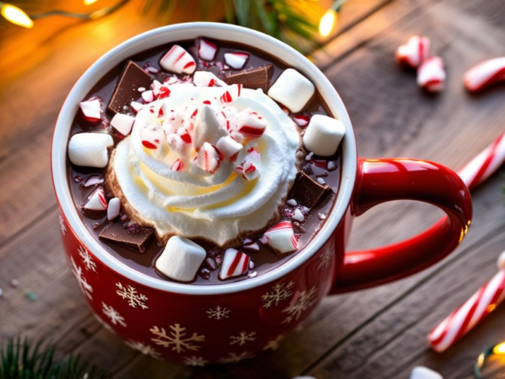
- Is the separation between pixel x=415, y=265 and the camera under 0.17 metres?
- No.
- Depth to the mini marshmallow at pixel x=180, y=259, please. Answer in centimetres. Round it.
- ~32 centimetres.
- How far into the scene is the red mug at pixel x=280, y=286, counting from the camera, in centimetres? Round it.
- ~33 centimetres.
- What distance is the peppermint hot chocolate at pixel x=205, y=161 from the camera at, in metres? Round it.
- ~0.32 metres.
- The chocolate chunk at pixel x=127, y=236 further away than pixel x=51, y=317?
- No.
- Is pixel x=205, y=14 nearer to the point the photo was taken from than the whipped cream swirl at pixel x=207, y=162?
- No.
